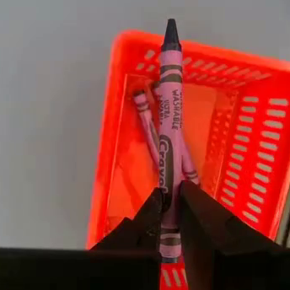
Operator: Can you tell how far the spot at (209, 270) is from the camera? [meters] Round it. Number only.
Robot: 0.06
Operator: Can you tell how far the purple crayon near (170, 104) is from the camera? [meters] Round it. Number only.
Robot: 0.10
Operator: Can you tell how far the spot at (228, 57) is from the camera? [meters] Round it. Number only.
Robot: 0.14
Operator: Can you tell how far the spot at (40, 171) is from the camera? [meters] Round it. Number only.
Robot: 0.19
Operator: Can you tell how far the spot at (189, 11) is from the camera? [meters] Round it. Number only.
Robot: 0.19
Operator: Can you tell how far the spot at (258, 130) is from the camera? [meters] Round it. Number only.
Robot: 0.18
